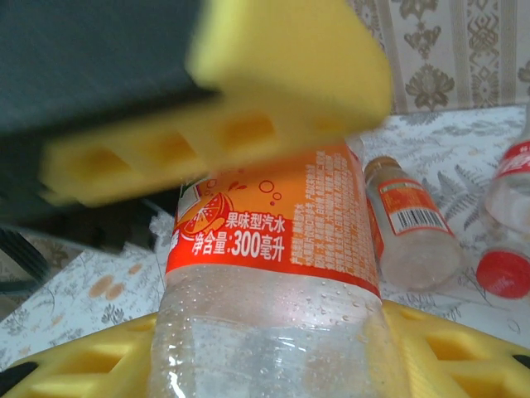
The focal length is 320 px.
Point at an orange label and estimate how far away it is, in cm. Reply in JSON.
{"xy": [291, 215], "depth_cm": 7.6}
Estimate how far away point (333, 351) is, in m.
0.064
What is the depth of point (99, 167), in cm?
5.1
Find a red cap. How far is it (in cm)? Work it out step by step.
Position in the image: (503, 271)
Endpoints: (503, 250), (503, 297)
Size in pixels = 297 − 250 = 47 px
Actual size ≈ 3.0 cm
Distance = focal length × actual size / size in pixels = 320 × 3.0 / 47 = 20.4 cm
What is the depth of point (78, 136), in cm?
4.0
